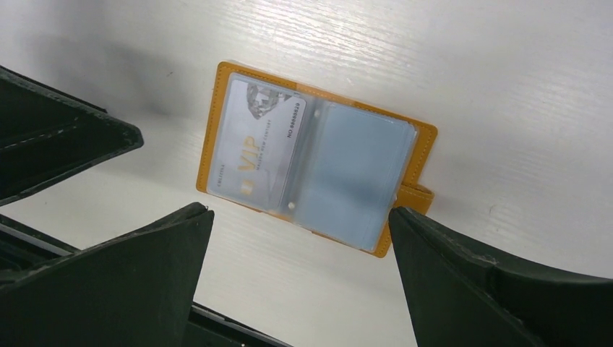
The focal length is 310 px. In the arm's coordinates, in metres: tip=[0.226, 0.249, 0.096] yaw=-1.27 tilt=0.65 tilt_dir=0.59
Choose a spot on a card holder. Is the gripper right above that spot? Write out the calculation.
Card holder: pixel (314, 157)
Spot straight below the gripper: (323, 170)
Gap right in the picture ≈ -0.007 m
Gap up in the picture ≈ 0.010 m
Picture right, in the arm's axes = (cos(yaw), sin(yaw)) = (cos(-1.27), sin(-1.27)) = (0.296, -0.955)
Picture up, in the arm's axes = (-sin(yaw), cos(yaw)) = (0.955, 0.296)
Move = gap right × picture right + gap up × picture up = -0.007 × (0.296, -0.955) + 0.010 × (0.955, 0.296) = (0.007, 0.010) m
New position = tip + move = (0.226, 0.249) + (0.007, 0.010) = (0.233, 0.259) m
Distance to move = √(0.007² + 0.010²) = 0.012 m
Lined up (within 0.02 m)? 0.012 < 0.02, so yes
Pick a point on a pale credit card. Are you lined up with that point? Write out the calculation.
Pale credit card: pixel (264, 108)
Spot straight below the gripper: (323, 170)
Gap right in the picture ≈ -0.043 m
Gap up in the picture ≈ 0.043 m
Picture right, in the arm's axes = (cos(yaw), sin(yaw)) = (cos(-1.27), sin(-1.27)) = (0.296, -0.955)
Picture up, in the arm's axes = (-sin(yaw), cos(yaw)) = (0.955, 0.296)
Move = gap right × picture right + gap up × picture up = -0.043 × (0.296, -0.955) + 0.043 × (0.955, 0.296) = (0.028, 0.054) m
New position = tip + move = (0.226, 0.249) + (0.028, 0.054) = (0.254, 0.303) m
Distance to move = √(0.028² + 0.054²) = 0.061 m
Lined up (within 0.02 m)? 0.061 ≥ 0.02, so no
